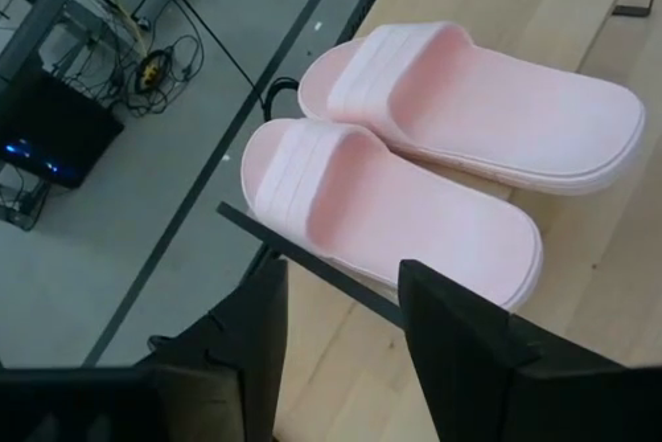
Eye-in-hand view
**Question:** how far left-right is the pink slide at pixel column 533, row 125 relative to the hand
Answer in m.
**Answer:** Approximately 0.130 metres to the right.

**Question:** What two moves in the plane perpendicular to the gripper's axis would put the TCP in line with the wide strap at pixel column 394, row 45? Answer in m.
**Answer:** It's 0.051 metres to the right and 0.060 metres up.

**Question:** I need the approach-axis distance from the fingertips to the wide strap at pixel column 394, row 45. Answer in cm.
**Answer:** Roughly 23.3 centimetres ahead of the tips.

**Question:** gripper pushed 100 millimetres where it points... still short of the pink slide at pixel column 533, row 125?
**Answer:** Yes

